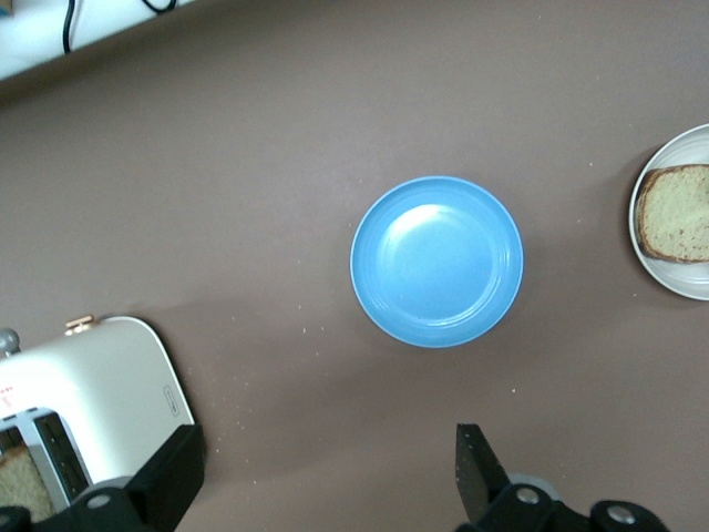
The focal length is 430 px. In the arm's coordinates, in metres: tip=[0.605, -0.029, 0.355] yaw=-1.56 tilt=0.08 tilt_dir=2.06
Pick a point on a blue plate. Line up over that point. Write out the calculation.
Blue plate: pixel (438, 263)
Going straight down, the gripper lands at: (369, 286)
Offset right in the image ~ 0.082 m
Offset up in the image ~ 0.026 m
Image right, in the arm's axes = (cos(yaw), sin(yaw)) = (cos(-1.56), sin(-1.56)) = (0.011, -1.000)
Image up, in the arm's axes = (-sin(yaw), cos(yaw)) = (1.000, 0.011)
Move = offset right * image right + offset up * image up = 0.082 * (0.011, -1.000) + 0.026 * (1.000, 0.011) = (0.027, -0.082) m
Target = tip + move = (0.605, -0.029) + (0.027, -0.082) = (0.632, -0.111) m
Distance to move = sqrt(0.027**2 + (-0.082)**2) = 0.086 m
Already lined up (within 0.02 m)? 0.086 >= 0.02, so no
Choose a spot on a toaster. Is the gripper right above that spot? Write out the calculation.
Toaster: pixel (101, 388)
Going straight down, the gripper lands at: (369, 286)
Offset right in the image ~ -0.253 m
Offset up in the image ~ -0.076 m
Image right, in the arm's axes = (cos(yaw), sin(yaw)) = (cos(-1.56), sin(-1.56)) = (0.011, -1.000)
Image up, in the arm's axes = (-sin(yaw), cos(yaw)) = (1.000, 0.011)
Move = offset right * image right + offset up * image up = -0.253 * (0.011, -1.000) + (-0.076) * (1.000, 0.011) = (-0.079, 0.252) m
Target = tip + move = (0.605, -0.029) + (-0.079, 0.252) = (0.526, 0.223) m
Distance to move = sqrt((-0.079)**2 + 0.252**2) = 0.264 m
Lined up (within 0.02 m)? 0.264 >= 0.02, so no
